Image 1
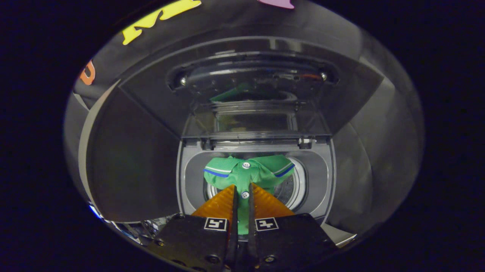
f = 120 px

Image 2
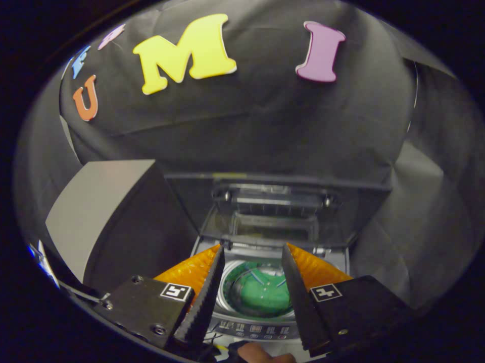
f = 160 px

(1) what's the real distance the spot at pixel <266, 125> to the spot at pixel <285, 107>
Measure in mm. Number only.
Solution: 98
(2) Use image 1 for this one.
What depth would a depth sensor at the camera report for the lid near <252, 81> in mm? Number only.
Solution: 130
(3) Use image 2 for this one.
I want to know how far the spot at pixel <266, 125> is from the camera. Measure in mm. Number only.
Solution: 520
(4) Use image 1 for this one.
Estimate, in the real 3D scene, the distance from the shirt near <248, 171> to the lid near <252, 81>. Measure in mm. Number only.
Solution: 132
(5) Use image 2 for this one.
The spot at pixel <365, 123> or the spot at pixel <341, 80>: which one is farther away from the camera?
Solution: spot at pixel <365, 123>
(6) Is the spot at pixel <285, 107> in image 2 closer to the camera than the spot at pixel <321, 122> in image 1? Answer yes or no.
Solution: No.
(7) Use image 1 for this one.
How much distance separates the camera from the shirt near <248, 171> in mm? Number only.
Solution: 159
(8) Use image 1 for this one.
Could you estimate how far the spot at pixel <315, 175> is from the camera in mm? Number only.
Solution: 239
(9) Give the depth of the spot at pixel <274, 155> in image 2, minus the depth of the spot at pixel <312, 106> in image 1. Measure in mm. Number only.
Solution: 459
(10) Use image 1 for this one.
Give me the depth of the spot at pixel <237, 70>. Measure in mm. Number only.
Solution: 115
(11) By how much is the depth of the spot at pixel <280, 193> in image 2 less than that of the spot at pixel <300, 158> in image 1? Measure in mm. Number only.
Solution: 86
